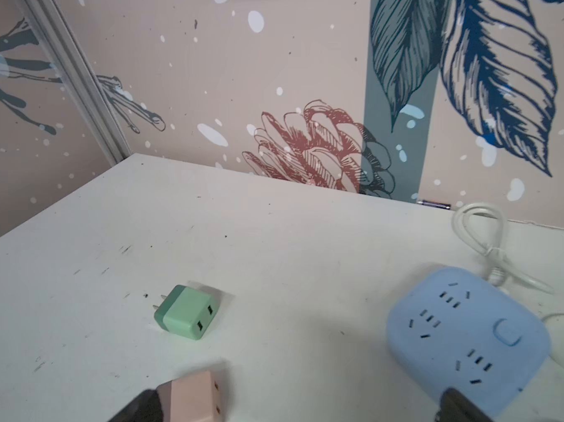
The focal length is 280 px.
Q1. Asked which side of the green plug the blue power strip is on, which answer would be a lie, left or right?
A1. Left

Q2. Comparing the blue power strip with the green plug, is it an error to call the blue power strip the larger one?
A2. No

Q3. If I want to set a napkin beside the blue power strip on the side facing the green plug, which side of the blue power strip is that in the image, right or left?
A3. Left

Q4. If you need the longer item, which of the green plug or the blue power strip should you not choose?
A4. The green plug

